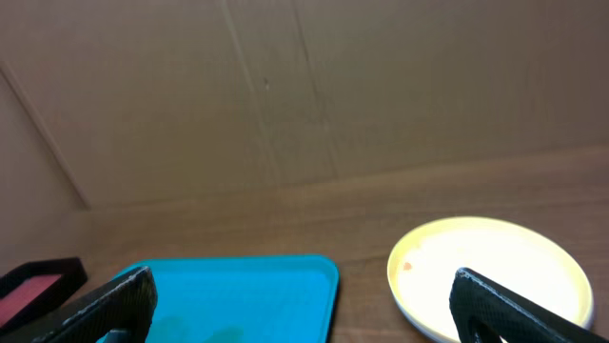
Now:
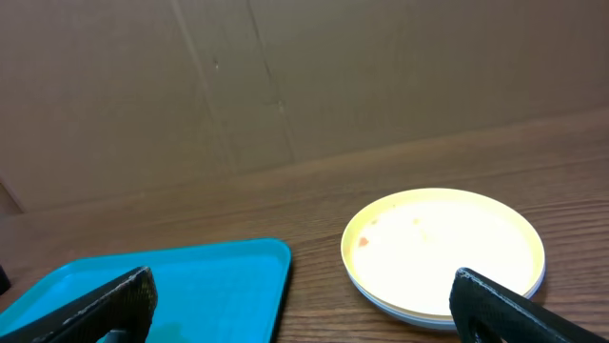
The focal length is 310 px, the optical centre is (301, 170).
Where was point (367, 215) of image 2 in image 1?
[412, 240]
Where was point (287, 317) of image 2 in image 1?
[337, 334]
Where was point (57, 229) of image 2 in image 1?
[120, 228]
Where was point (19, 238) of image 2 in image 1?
[89, 235]
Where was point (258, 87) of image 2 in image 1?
[305, 106]
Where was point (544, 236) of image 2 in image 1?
[592, 277]
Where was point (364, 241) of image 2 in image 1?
[408, 266]
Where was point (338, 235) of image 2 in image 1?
[382, 257]
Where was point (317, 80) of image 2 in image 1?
[362, 101]
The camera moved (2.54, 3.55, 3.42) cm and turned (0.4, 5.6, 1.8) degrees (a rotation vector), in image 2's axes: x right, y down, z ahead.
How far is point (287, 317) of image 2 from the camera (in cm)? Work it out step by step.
In image 1: (337, 334)
Lens distortion: small
Corrected for the turn = (337, 334) rotated by (-0.4, -5.6, -1.8) degrees = (312, 335)
Parallax in x = 312 − 287 = 25 px
Pixels from centre = 312 − 301 = 11 px
Depth = (focal length × move right − pixels from centre × move ahead) / parallax = (310 × 2.54 − 11 × 3.42) / 25 = (787.4 − 37.62) / 25 = 749.78 / 25 = 30.0 cm
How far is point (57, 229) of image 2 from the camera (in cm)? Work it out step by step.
In image 1: (120, 228)
Lens distortion: small
Corrected for the turn = (120, 228) rotated by (-0.4, -5.6, -1.8) degrees = (79, 241)
Parallax in x = 79 − 57 = 22 px
Pixels from centre = 79 − 301 = -222 px
Depth = (focal length × move right − pixels from centre × move ahead) / parallax = (310 × 2.54 − (-222) × 3.42) / 22 = (787.4 − (-759.24)) / 22 = 1546.64 / 22 = 70.3 cm
